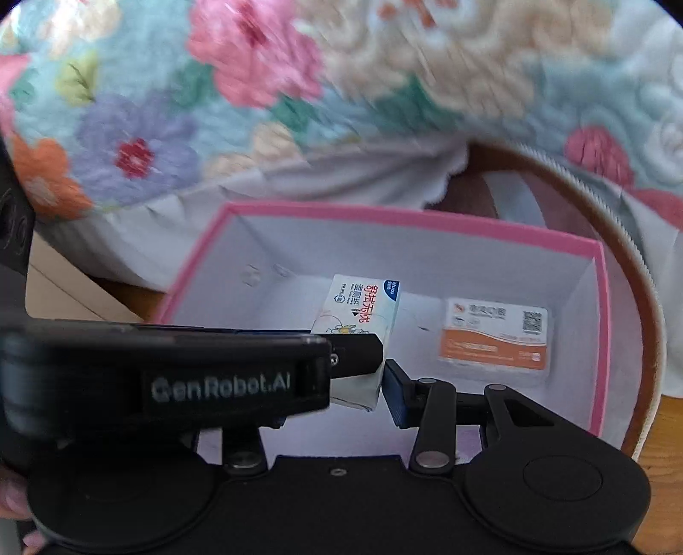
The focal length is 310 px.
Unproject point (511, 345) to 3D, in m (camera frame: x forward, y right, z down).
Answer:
(0.193, 0.118, 0.033)

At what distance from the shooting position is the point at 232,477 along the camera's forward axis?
2.06 inches

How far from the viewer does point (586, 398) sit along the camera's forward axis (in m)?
0.122

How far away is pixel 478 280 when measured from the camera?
214 millimetres

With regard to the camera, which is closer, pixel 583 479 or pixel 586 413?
pixel 583 479

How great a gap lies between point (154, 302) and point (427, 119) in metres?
0.402

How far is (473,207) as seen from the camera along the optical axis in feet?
0.873

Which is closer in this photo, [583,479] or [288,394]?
[583,479]

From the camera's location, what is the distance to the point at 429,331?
248 millimetres

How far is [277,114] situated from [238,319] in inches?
7.29

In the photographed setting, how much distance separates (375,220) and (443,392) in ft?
0.456

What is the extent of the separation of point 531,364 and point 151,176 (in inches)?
14.67

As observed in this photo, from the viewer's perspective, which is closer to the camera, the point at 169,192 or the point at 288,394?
the point at 288,394

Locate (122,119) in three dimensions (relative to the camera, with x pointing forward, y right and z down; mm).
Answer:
(214, -205, -168)

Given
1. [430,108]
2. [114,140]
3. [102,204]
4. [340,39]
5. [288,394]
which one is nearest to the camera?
[288,394]

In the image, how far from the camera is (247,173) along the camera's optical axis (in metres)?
0.273

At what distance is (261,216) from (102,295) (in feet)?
0.840

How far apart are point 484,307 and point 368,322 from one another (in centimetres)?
11.1

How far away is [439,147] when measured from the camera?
21.0 cm

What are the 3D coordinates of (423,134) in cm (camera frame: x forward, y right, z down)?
(19.6, 5.9, -11.3)

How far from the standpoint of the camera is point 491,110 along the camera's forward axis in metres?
0.140

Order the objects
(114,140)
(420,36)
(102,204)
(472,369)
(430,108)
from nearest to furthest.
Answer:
(420,36), (430,108), (472,369), (114,140), (102,204)

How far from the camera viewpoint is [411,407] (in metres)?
0.093
